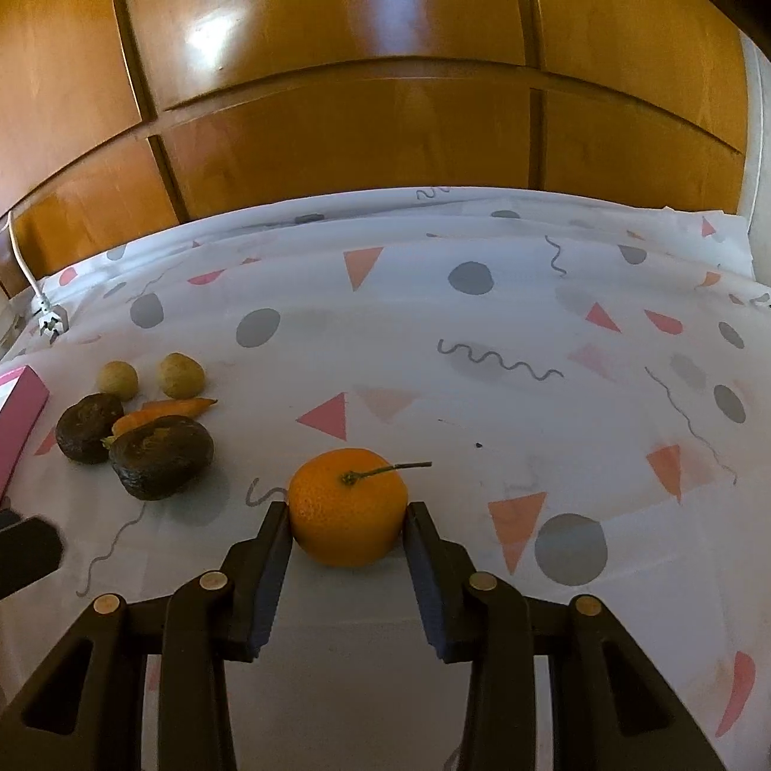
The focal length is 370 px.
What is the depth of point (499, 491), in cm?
13.1
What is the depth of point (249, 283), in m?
0.228
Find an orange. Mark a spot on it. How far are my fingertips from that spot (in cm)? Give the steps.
Where the fingertips would meet: pixel (349, 513), depth: about 12.9 cm
Orange: pixel (346, 523), depth: about 10.3 cm
Forward = object depth - fingertip depth = 10.3 - 12.9 = -2.6 cm
Right of the fingertips: about -0.1 cm
Down from the fingertips: about -0.4 cm
Straight-line distance = sqrt(forward^2 + right^2 + down^2) = sqrt((-2.6)^2 + (-0.1)^2 + (-0.4)^2) = 2.6 cm
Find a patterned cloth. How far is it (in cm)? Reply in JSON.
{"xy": [616, 413], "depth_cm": 14.3}
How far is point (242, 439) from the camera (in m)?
0.165
